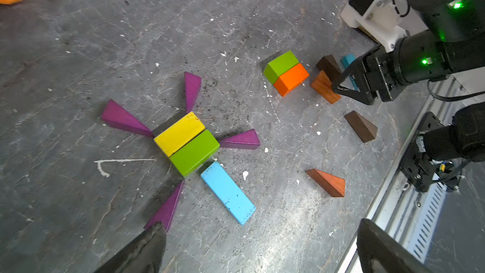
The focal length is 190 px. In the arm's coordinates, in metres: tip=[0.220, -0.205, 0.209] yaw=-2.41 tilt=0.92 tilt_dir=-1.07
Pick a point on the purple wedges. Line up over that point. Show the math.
Purple wedges: at (126, 121)
Going straight down, the gripper lands at: (219, 222)
Offset right in the image ≈ -0.128 m
Offset up in the image ≈ 0.110 m
Image right, in the arm's axes = (cos(yaw), sin(yaw)) = (cos(-2.41), sin(-2.41)) = (-0.744, -0.668)
Image up, in the arm's axes = (-sin(yaw), cos(yaw)) = (0.668, -0.744)
Move = offset right × image right + offset up × image up = -0.128 × (-0.744, -0.668) + 0.110 × (0.668, -0.744) = (0.169, 0.004) m
New position = tip + move = (0.220, -0.205) + (0.169, 0.004) = (0.389, -0.201) m
Distance to move = √(0.169² + 0.004²) = 0.169 m
Lined up before moving (within 0.02 m)? 0.169 ≥ 0.02, so no
